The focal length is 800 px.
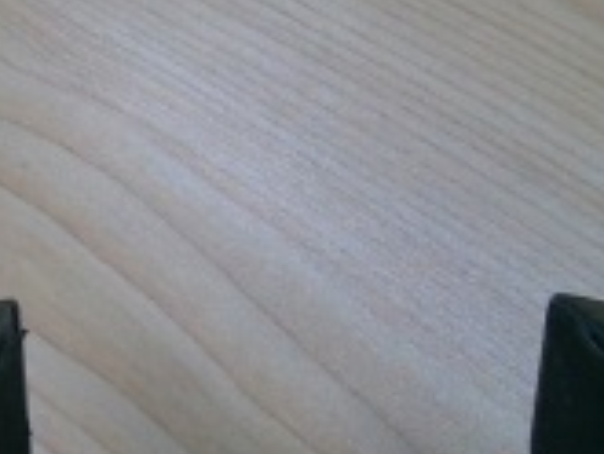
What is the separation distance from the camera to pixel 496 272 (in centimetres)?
14.6

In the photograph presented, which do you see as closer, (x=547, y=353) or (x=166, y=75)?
(x=547, y=353)

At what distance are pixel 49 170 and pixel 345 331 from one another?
0.224 ft

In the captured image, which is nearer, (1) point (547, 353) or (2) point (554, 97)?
(1) point (547, 353)

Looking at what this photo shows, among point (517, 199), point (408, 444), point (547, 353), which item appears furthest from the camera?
point (517, 199)

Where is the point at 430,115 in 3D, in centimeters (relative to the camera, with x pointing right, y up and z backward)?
(2.5, 2.2, -16.2)

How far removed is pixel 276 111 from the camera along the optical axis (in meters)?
0.16

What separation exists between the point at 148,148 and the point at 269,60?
0.03 metres

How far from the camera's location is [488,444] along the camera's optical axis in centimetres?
13.2

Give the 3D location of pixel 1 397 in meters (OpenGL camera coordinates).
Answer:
(-0.033, -0.018, -0.082)

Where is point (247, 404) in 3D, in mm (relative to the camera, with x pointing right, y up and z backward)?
(-10, -31, -135)

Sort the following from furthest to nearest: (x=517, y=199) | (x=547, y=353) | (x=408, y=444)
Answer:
(x=517, y=199) → (x=408, y=444) → (x=547, y=353)

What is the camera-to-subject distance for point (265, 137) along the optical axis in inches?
6.33

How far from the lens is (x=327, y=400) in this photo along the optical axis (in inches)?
5.34

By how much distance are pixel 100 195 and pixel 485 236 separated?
0.07 m

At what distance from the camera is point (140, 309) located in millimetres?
144

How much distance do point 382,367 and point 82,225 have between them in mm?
63

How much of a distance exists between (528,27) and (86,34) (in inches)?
3.67

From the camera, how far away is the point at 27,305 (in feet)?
0.47

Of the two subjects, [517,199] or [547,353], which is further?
[517,199]

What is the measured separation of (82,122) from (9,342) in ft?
0.28

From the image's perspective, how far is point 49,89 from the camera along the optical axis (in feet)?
0.55

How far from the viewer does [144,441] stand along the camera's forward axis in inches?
5.21
